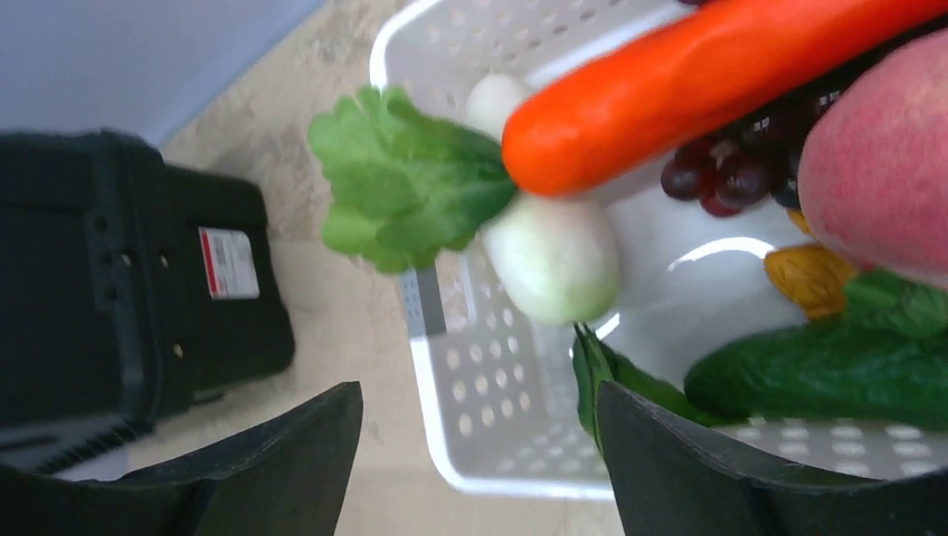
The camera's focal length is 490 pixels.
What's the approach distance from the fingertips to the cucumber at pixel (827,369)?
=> 0.2 inches.
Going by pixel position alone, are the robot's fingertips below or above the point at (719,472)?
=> Above.
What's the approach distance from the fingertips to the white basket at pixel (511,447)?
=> 1.1 inches.
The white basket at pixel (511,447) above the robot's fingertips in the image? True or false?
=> False.
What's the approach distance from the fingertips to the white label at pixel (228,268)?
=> 8.0 inches.
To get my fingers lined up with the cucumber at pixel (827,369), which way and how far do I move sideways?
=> 4.3 inches to the right.
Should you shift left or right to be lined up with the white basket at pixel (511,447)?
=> Right.
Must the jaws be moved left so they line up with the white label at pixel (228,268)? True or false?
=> True.
